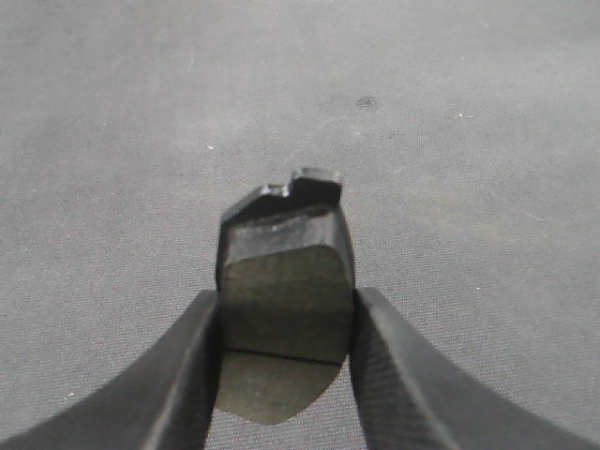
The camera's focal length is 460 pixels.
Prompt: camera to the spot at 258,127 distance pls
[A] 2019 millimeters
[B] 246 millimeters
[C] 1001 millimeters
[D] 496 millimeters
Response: [D]

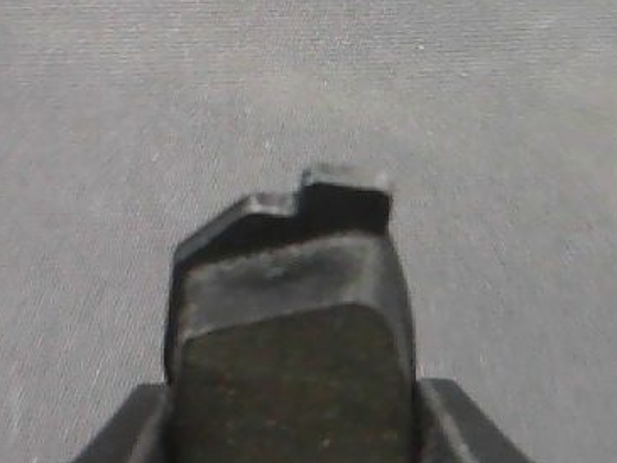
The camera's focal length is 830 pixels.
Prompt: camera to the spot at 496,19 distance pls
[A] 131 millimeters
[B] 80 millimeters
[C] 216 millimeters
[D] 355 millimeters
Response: [D]

